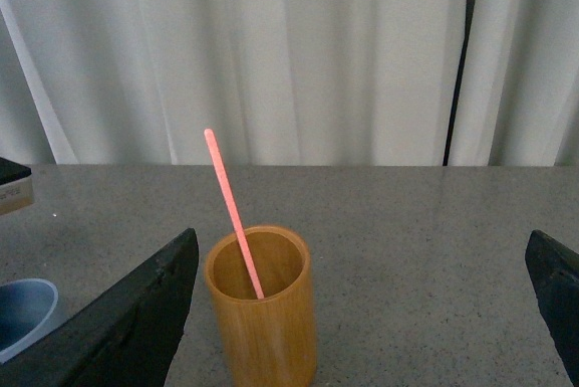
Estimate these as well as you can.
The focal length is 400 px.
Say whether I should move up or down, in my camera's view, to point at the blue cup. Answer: Down.
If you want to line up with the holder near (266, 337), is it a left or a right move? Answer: Left.
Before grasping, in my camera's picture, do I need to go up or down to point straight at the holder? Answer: Down.
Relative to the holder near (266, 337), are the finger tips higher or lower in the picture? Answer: Higher.
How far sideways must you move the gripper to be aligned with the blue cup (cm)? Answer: 24.5 cm left.
